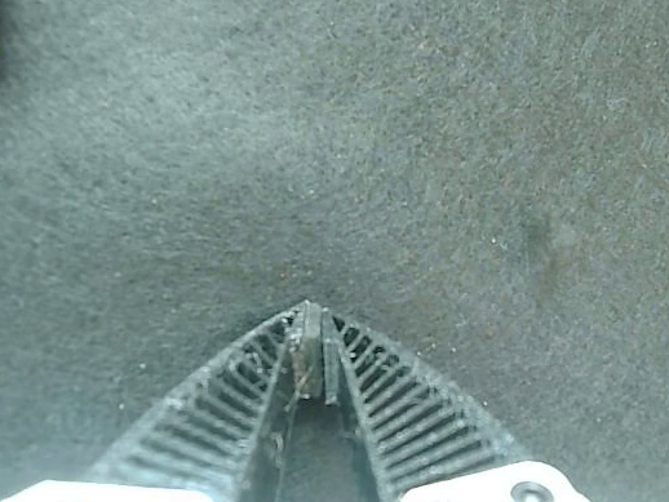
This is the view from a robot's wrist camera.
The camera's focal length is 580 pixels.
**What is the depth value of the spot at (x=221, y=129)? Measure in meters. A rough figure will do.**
0.14 m

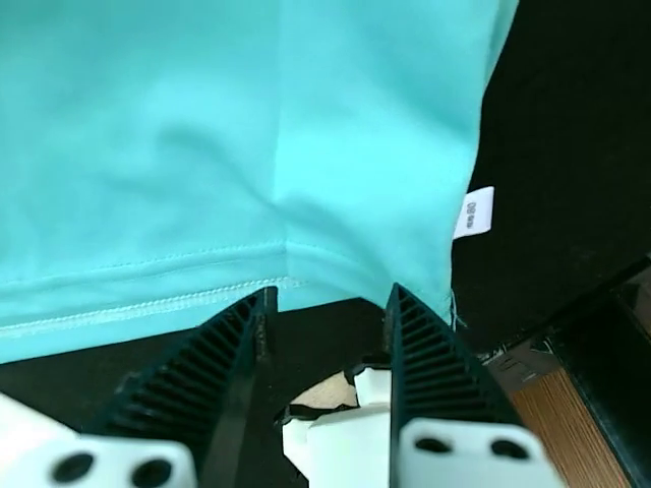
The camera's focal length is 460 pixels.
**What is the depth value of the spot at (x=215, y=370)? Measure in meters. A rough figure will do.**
0.10 m

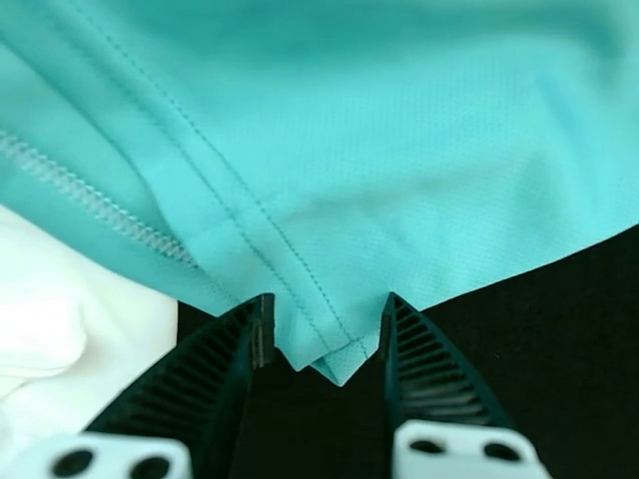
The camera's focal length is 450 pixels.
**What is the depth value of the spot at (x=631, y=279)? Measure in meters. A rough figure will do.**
0.15 m

